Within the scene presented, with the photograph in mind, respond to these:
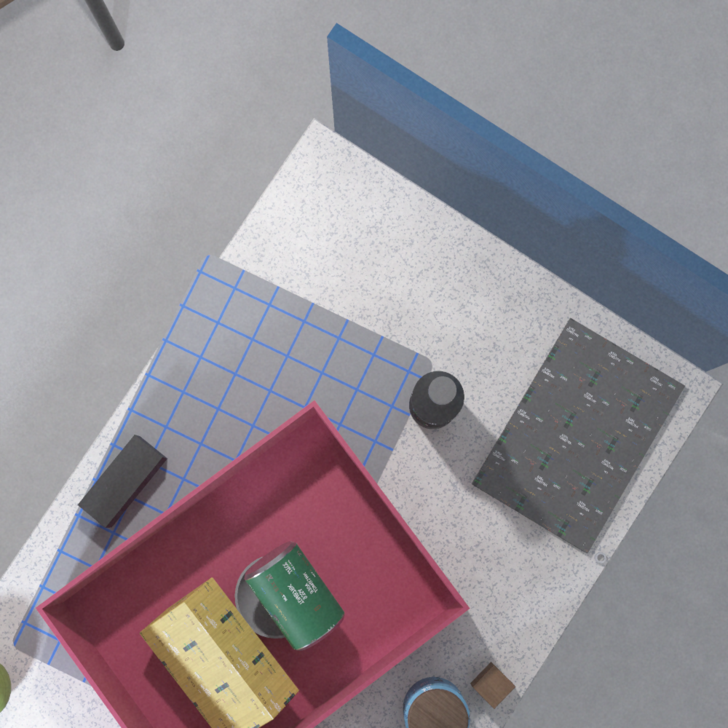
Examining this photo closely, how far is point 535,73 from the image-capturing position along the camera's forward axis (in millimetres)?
2628

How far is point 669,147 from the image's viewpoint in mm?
2614

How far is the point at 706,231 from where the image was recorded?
8.524 ft

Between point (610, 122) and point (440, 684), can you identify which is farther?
point (610, 122)

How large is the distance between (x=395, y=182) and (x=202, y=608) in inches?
22.98

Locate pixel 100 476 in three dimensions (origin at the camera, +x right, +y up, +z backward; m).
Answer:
(-0.319, -0.136, -1.746)

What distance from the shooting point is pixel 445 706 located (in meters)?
1.652

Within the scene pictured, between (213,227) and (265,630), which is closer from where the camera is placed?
(265,630)

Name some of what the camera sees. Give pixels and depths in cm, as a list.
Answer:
- block [122,481]: 174.5 cm
- book [578,435]: 178.6 cm

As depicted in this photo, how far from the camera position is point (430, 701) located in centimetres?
165.3

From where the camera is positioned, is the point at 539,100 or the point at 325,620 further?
the point at 539,100

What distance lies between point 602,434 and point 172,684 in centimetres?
61.2

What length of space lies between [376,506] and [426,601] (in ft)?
0.433

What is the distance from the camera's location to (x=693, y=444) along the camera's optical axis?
255.9 centimetres

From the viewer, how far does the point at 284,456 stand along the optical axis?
1789 mm

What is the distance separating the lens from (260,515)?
70.16 inches

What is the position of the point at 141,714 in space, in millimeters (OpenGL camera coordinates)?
(-270, -425, -1747)

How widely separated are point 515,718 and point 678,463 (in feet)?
1.747
